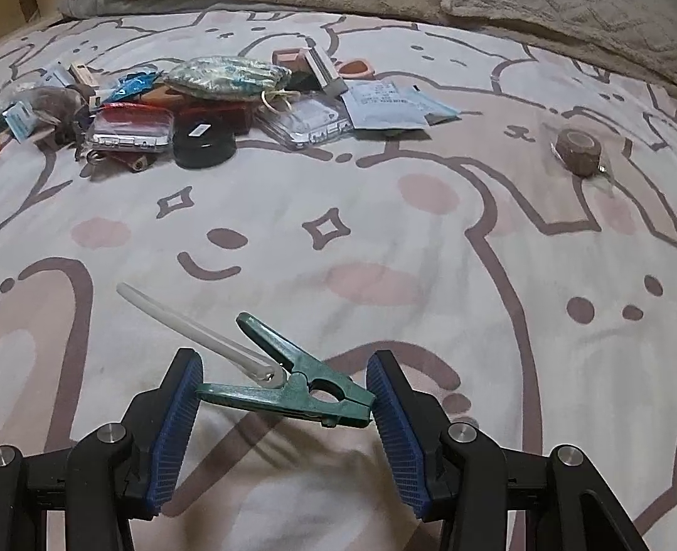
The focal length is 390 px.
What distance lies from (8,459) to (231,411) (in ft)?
0.323

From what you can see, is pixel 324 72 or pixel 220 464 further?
pixel 324 72

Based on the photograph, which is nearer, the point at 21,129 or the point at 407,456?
the point at 407,456

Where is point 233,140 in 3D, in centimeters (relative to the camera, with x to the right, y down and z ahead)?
(-7.9, -10.3, 27.5)

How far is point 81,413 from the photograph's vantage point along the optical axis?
13.4 centimetres

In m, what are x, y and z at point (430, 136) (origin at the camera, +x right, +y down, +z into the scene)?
(0.081, -0.117, 0.313)

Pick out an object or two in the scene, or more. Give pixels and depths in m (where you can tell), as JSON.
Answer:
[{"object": "green clothes peg", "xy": [288, 384], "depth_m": 0.109}, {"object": "brown tape roll", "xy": [578, 150], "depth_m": 0.288}, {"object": "clear straw", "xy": [194, 328]}]

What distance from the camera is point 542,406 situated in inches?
6.03

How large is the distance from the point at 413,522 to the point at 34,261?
25.3cm

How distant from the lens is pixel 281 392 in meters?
0.108

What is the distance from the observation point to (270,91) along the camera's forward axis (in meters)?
0.286

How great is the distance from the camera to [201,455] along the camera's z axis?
0.132 m

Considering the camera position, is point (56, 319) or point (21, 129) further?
point (21, 129)

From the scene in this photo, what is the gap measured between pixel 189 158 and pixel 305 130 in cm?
9.3

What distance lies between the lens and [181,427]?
3.41 inches

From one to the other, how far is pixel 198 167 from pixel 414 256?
0.551 feet

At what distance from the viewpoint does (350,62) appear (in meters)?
0.344

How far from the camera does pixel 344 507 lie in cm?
12.3
